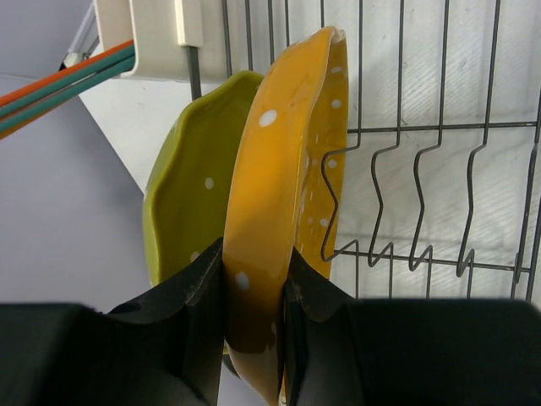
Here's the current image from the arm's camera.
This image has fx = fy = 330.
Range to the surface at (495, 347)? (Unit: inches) 1.2 in
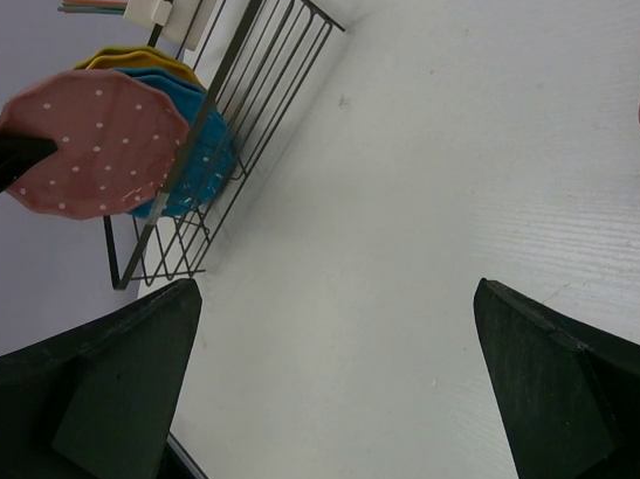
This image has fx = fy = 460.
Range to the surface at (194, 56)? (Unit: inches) 28.0 in
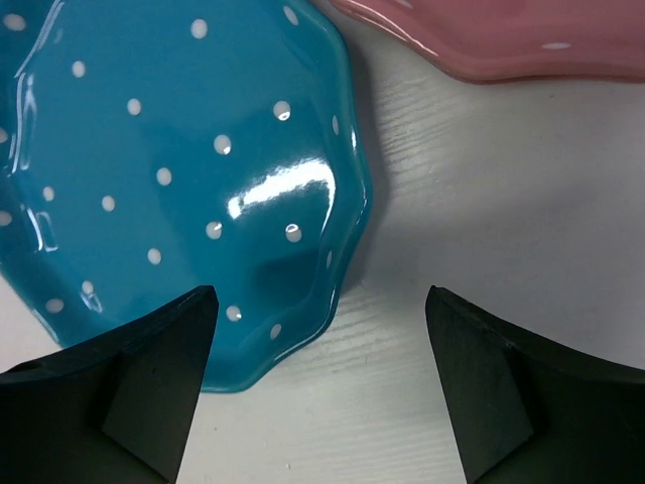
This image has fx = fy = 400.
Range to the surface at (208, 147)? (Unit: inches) 6.5 in
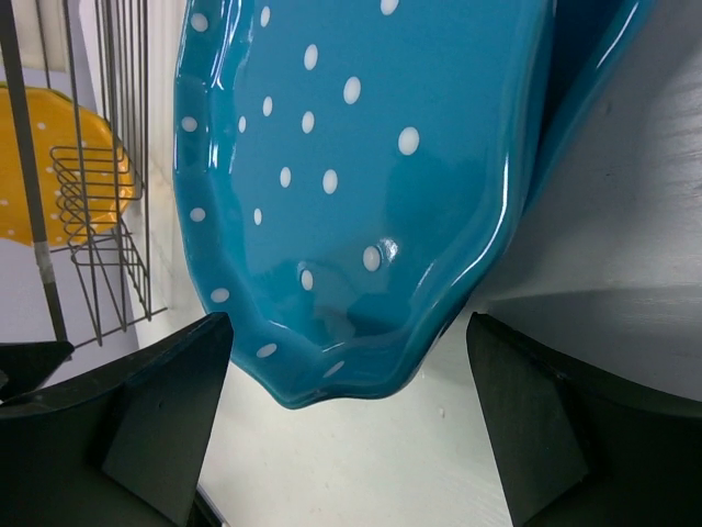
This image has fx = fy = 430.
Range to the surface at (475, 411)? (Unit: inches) 6.2 in
